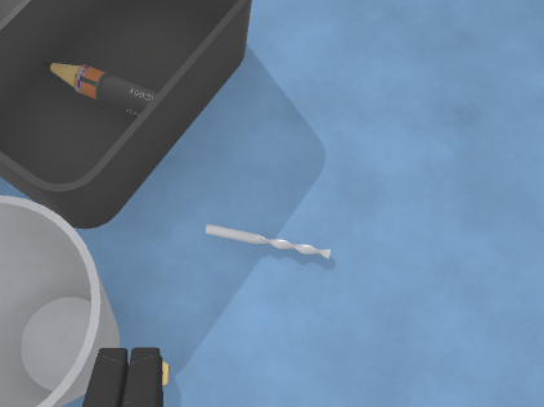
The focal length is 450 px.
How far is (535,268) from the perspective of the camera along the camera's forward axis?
0.290m

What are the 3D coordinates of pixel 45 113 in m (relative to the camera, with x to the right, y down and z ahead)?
(-0.150, -0.060, 0.282)

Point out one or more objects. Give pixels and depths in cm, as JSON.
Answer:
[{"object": "marker", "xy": [104, 87], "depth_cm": 27.6}, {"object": "bin", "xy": [120, 32], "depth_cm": 31.5}]

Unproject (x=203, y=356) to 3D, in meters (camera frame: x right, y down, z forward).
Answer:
(-0.038, 0.084, 0.240)

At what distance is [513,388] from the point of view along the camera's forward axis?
0.260 metres

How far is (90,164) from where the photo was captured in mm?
272

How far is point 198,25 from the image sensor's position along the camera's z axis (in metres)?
0.326

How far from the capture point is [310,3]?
0.349 m

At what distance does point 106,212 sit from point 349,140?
0.159 meters

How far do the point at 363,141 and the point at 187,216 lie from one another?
12.1 cm

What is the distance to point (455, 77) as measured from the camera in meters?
0.337

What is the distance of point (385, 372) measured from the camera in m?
0.253

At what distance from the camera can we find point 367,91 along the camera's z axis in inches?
12.77
